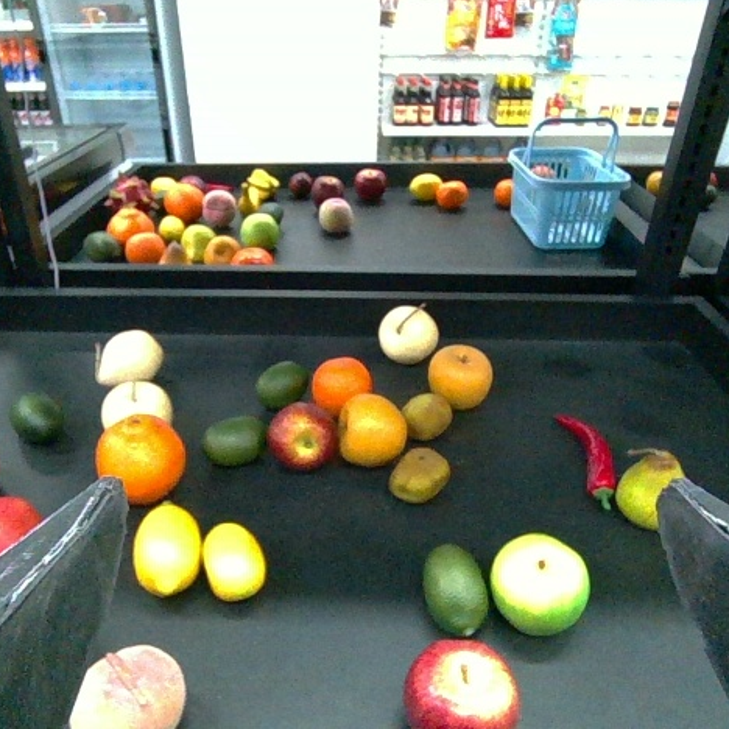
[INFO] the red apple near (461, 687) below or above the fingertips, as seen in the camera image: Below.
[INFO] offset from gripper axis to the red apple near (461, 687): 8.5 centimetres right, then 37.4 centimetres down.
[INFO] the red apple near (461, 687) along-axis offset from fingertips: 20.3 centimetres.
